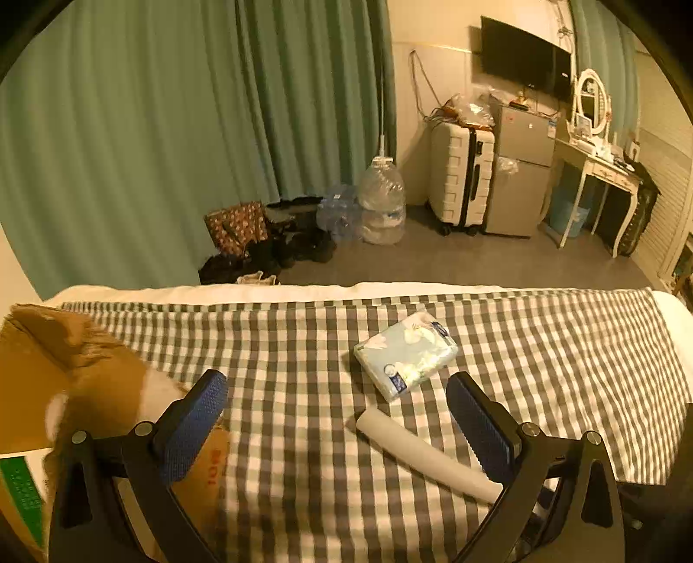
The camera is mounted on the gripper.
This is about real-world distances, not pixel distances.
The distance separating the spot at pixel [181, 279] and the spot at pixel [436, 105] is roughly 5.4 feet.
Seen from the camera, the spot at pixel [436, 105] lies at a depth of 4.0 feet.
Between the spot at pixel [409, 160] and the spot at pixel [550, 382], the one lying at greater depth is the spot at pixel [409, 160].
